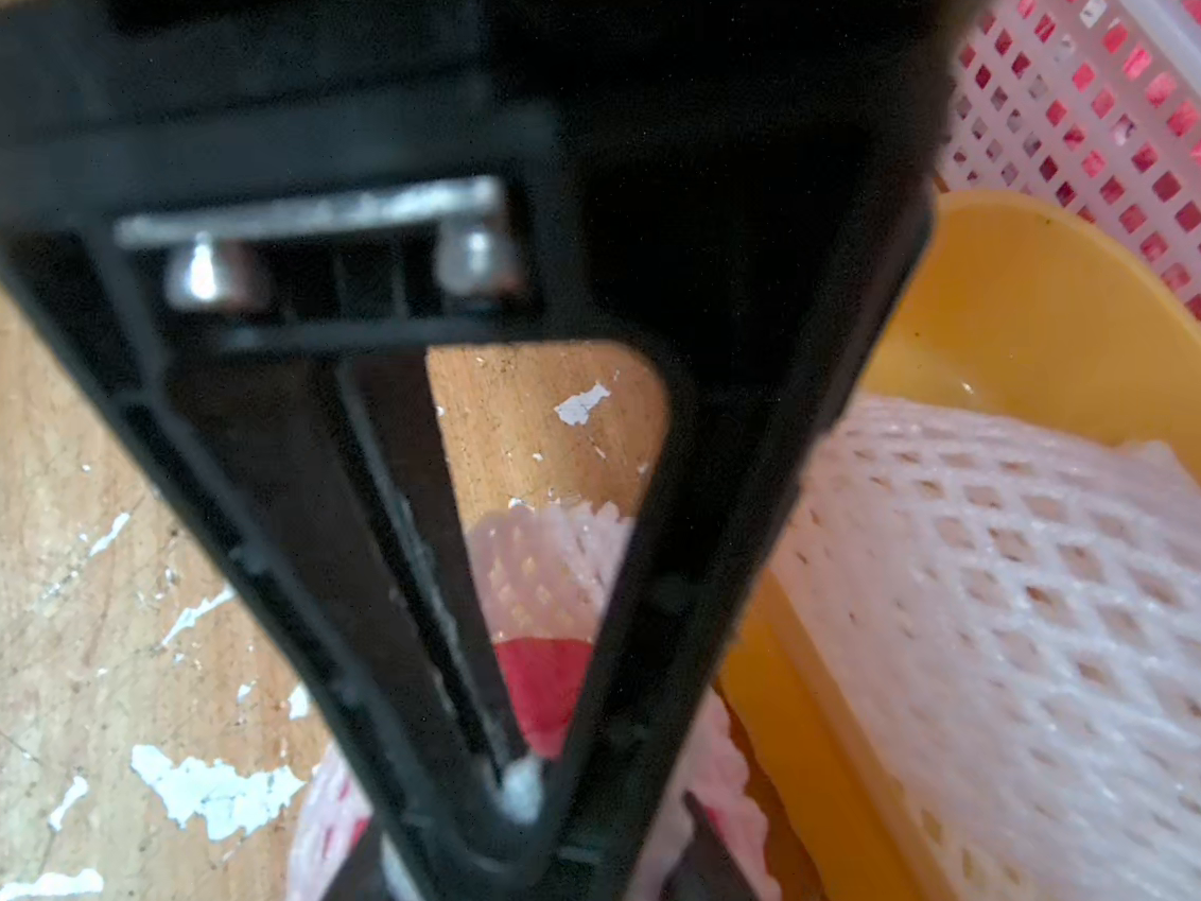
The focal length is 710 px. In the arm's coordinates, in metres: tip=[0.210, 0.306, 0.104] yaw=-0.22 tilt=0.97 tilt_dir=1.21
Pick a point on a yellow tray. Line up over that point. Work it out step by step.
Yellow tray: pixel (1037, 327)
Going straight down, the gripper lands at: (542, 831)
Offset right in the image ≈ 0.172 m
Offset up in the image ≈ 0.136 m
Image right, in the arm's axes = (cos(yaw), sin(yaw)) = (cos(-0.22), sin(-0.22)) = (0.976, -0.218)
Image up, in the arm's axes = (-sin(yaw), cos(yaw)) = (0.218, 0.976)
Move = offset right × image right + offset up × image up = 0.172 × (0.976, -0.218) + 0.136 × (0.218, 0.976) = (0.198, 0.095) m
Target = tip + move = (0.210, 0.306) + (0.198, 0.095) = (0.408, 0.401) m
Length of the move = √(0.198² + 0.095²) = 0.220 m
Lined up already (within 0.02 m)? 0.220 ≥ 0.02, so no
